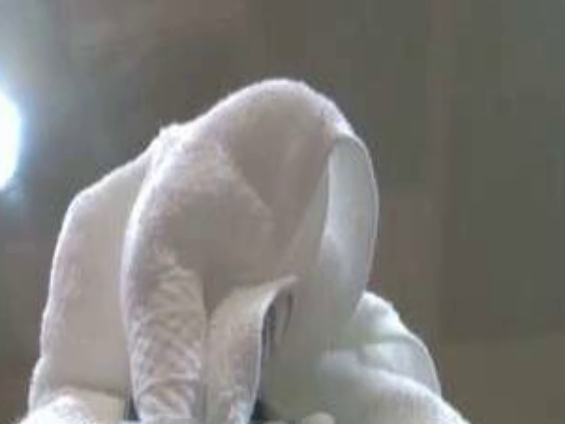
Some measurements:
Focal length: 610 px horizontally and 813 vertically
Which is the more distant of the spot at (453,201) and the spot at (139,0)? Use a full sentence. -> Of the spot at (453,201) and the spot at (139,0), the more distant from the viewpoint is the spot at (453,201).
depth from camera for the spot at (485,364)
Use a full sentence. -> As far as I can tell, the spot at (485,364) is 127.2 cm from the camera.
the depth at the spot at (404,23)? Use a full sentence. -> The spot at (404,23) has a depth from the camera of 95.7 cm.
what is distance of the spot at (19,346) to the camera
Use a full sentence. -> From where the picture was taken, the spot at (19,346) is about 124.8 cm away.
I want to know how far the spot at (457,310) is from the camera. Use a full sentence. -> Measured from the camera, the spot at (457,310) is 120.8 cm away.
